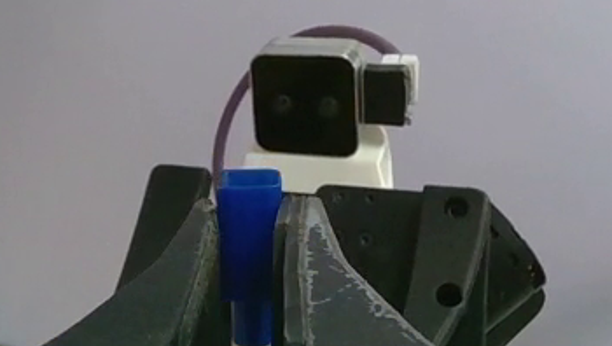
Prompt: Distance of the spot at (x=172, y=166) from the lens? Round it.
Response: 27 cm

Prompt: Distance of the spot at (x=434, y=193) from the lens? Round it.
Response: 25 cm

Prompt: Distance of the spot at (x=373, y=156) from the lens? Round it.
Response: 29 cm

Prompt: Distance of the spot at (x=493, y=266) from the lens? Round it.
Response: 32 cm

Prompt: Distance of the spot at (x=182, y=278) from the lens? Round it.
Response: 10 cm

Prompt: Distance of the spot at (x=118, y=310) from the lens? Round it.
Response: 9 cm

